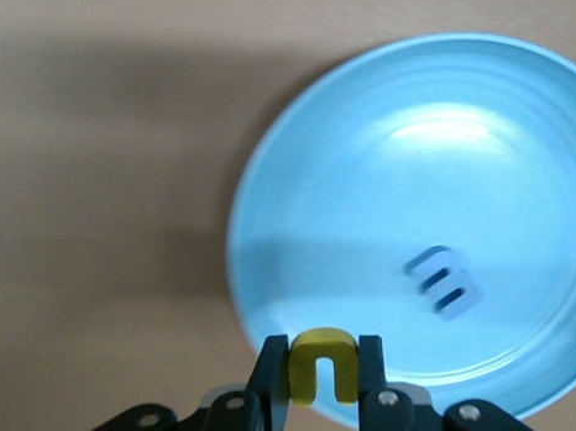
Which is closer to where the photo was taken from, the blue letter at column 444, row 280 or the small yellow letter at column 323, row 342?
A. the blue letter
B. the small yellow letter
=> B
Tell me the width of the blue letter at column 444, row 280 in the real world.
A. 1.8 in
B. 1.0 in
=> B
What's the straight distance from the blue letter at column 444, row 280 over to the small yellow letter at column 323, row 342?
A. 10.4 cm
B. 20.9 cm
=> A
